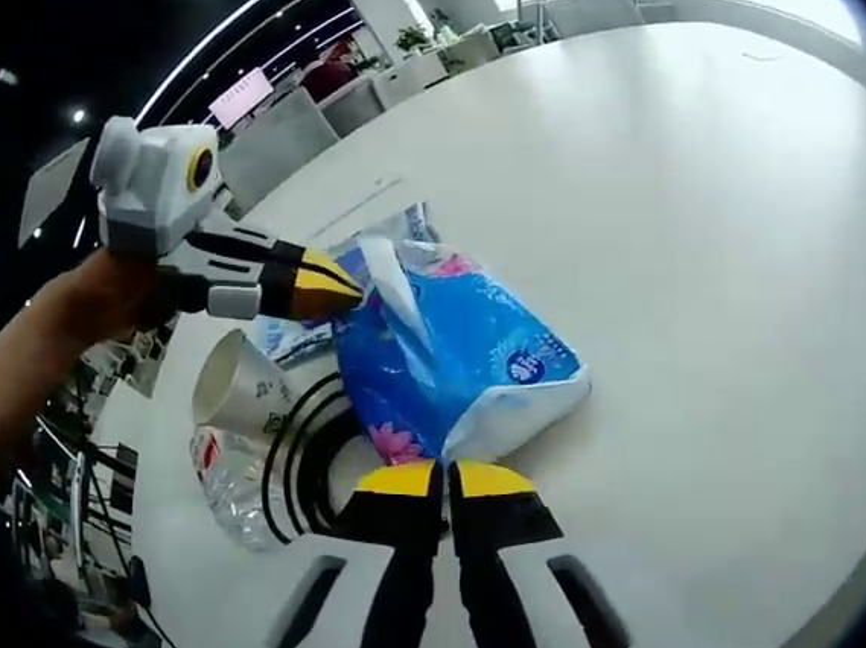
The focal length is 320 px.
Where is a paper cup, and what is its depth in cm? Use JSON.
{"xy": [244, 394], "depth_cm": 17.8}
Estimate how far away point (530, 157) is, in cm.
31.5
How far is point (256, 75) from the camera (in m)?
1.961
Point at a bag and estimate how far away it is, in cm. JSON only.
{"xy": [452, 373], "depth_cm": 14.8}
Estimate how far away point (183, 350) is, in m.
0.527
